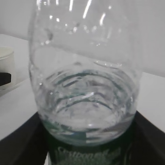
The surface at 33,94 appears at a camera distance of 40.1 cm.
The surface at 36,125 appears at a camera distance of 9.0 cm.
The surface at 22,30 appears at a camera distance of 71.3 cm.
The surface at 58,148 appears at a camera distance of 8.5 cm.
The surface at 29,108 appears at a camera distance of 36.1 cm.
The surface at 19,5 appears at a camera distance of 64.1 cm.
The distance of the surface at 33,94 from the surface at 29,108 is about 4.8 cm.
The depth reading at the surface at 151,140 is 7.6 cm.
